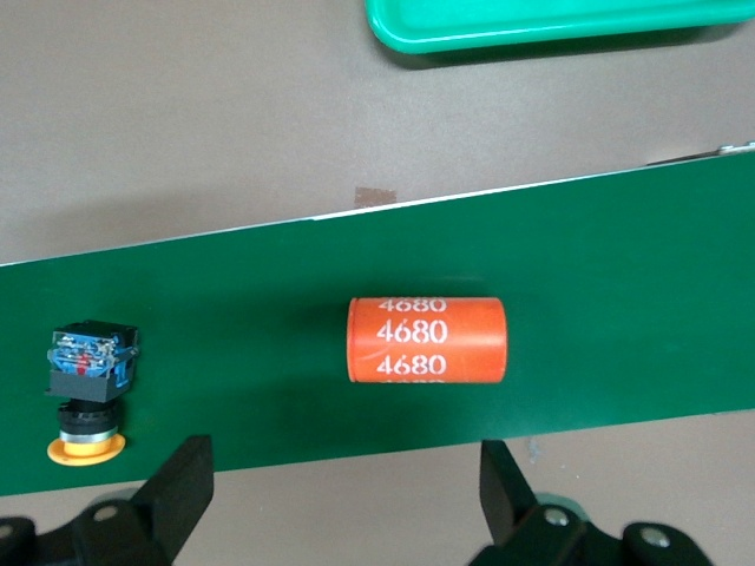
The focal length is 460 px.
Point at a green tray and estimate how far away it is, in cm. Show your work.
Position in the image: (413, 26)
Endpoints: (372, 27), (695, 27)
Apparent size = 695 − 372 = 323 px
Actual size ≈ 19.8 cm
Distance = focal length × actual size ÷ apparent size = 460 × 19.8 ÷ 323 = 28.2 cm
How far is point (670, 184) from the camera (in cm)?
24.8
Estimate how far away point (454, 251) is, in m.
0.259
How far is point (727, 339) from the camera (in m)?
0.261
